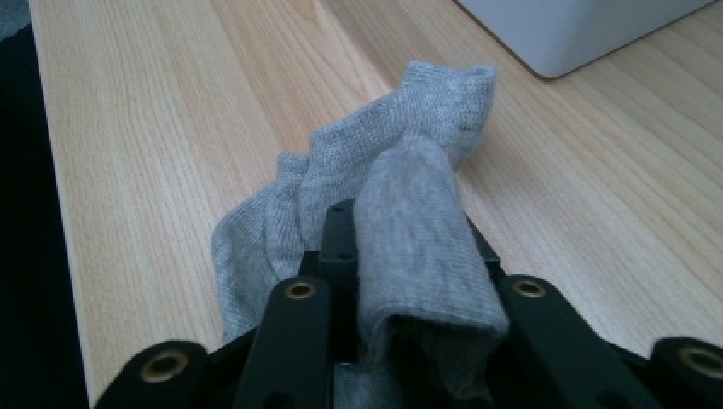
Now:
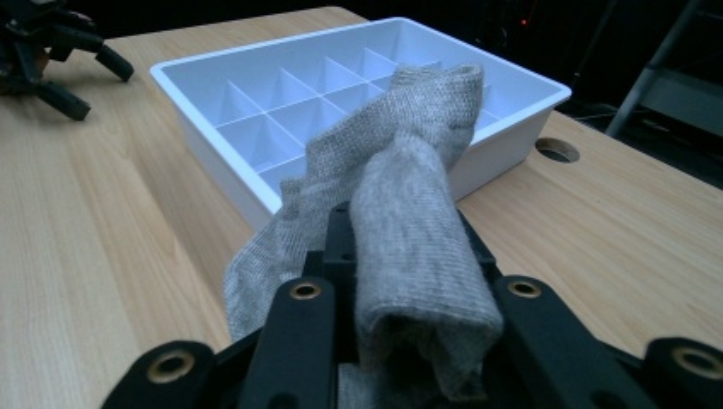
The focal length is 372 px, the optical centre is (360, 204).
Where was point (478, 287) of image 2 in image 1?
on the gripper
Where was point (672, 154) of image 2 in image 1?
out of view
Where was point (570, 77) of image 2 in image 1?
out of view
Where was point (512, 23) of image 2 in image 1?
out of view
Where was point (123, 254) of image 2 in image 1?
[242, 17]
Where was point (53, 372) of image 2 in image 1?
[169, 170]
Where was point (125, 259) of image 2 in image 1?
[245, 24]
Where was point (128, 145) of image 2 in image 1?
out of view
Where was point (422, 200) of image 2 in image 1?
moved
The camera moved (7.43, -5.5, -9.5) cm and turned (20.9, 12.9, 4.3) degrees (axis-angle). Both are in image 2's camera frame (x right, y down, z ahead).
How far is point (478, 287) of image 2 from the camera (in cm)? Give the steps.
Same point in image 1: it moves with the camera, so can't triangulate
Depth by eye ≈ 6.5 cm
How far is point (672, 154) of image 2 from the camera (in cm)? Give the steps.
Same point in image 1: out of view, so can't triangulate
Depth by eye ≈ 164.7 cm
